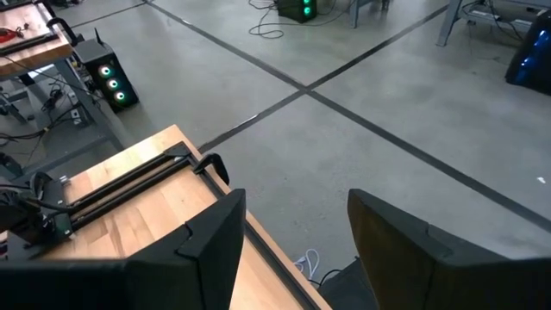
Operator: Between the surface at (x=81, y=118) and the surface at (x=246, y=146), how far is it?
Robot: 1.19 m.
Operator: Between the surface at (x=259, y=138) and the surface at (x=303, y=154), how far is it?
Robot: 0.37 m.
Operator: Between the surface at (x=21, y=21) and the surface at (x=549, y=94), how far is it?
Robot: 3.63 m.
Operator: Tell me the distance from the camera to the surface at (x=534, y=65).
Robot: 2.00 m.
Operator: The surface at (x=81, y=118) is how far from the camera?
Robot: 1.97 m.
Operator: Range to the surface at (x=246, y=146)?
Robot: 2.01 m.
